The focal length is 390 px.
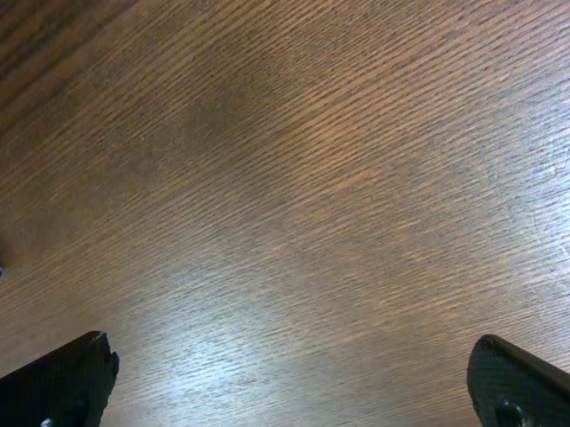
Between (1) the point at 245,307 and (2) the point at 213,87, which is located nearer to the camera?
(2) the point at 213,87

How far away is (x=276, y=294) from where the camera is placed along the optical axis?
0.200 m

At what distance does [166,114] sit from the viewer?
0.175 m

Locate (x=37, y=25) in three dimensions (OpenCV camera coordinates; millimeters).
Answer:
(-111, -84, 172)

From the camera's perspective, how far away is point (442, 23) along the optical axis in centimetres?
13.8

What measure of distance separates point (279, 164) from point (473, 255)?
95mm

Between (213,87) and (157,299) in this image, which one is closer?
(213,87)

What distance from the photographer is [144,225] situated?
201 mm

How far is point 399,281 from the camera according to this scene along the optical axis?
18.2 centimetres

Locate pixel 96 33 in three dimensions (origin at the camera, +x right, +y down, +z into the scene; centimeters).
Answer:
(-8.2, -7.9, 16.8)

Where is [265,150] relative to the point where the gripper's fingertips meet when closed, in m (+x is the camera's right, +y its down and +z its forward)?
(-0.010, -0.063, 0.077)

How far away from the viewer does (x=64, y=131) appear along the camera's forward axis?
19.0cm

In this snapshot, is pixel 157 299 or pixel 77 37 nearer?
pixel 77 37

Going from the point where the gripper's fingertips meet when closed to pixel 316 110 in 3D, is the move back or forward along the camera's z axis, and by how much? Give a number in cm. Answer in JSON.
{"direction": "forward", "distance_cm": 6.5}

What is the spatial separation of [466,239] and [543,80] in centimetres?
6.8

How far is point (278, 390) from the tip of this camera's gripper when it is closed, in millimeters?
149

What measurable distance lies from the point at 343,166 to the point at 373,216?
0.087 feet

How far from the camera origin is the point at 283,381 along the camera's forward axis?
0.729 ft

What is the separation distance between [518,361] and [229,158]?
13.5 cm

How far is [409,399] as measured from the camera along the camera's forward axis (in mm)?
207

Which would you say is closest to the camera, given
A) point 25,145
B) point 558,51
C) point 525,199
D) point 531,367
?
point 531,367

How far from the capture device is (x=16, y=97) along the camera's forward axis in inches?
7.43

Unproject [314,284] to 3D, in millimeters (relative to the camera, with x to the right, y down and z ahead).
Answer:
(15, 35, 193)

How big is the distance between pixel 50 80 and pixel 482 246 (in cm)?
21.2

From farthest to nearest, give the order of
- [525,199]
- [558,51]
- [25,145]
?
[25,145]
[525,199]
[558,51]

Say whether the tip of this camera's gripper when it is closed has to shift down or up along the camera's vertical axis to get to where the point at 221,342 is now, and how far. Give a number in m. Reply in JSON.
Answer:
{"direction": "down", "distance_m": 0.039}

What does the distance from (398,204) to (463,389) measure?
10.9 centimetres
